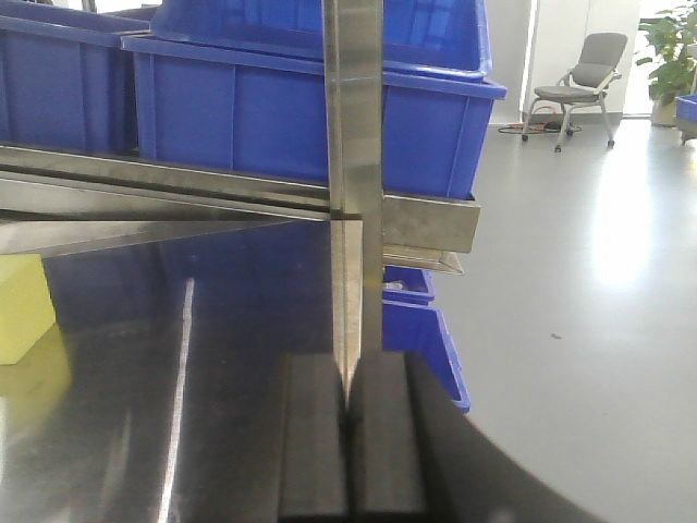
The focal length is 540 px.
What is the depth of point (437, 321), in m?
1.302
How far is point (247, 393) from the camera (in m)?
0.338
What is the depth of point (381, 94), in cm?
59.2
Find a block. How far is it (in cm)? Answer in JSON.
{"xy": [22, 305], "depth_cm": 38.1}
